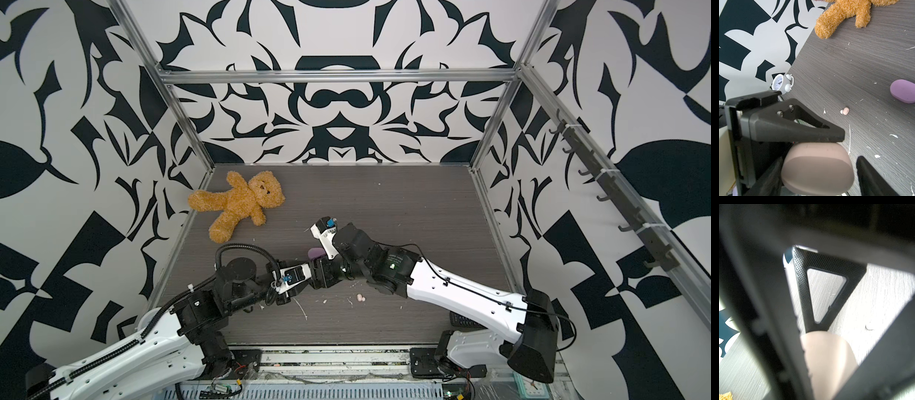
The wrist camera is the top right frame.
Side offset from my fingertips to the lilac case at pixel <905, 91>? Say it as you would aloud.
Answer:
Right by nineteen centimetres
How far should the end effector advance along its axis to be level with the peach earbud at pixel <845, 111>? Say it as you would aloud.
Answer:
Twenty-one centimetres
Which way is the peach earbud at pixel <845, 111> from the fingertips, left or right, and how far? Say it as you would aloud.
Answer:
Right by seven centimetres
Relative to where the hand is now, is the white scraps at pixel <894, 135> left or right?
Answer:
Right
